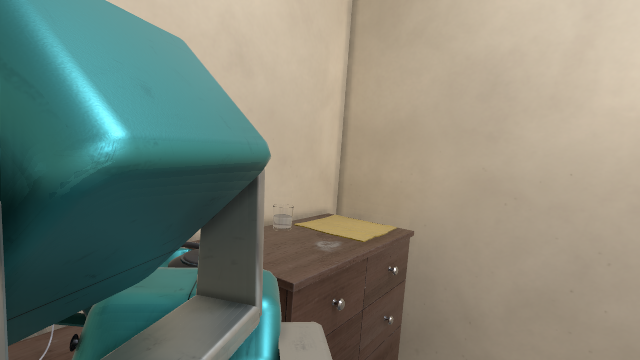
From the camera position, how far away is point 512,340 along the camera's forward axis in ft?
4.370

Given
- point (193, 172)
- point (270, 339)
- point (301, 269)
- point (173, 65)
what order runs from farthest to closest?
point (301, 269)
point (270, 339)
point (173, 65)
point (193, 172)

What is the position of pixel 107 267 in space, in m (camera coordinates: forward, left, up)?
(0.127, 0.079, -0.033)

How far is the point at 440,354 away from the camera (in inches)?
58.99

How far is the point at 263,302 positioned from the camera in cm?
21.5

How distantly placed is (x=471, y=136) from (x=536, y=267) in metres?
0.552

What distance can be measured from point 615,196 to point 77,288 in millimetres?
1476

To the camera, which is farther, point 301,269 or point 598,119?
point 598,119

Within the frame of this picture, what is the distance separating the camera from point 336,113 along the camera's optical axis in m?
1.688

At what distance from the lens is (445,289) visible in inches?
58.09

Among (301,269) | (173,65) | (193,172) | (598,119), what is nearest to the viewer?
(193,172)

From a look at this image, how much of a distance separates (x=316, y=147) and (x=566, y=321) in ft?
3.853

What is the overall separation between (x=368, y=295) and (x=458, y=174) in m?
0.636

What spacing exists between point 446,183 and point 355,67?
71.8 centimetres

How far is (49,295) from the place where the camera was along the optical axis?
111 mm

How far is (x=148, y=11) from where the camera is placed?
2.987 ft

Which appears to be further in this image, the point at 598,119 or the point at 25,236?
the point at 598,119

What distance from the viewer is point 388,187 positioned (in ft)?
5.292

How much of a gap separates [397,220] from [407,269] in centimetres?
22.8

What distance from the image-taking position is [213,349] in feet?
0.483

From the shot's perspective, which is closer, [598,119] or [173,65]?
[173,65]

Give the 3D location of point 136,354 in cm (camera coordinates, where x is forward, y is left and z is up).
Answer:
(13.9, 7.5, -7.1)

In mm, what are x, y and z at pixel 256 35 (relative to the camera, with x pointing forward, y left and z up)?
(1220, 227, 516)
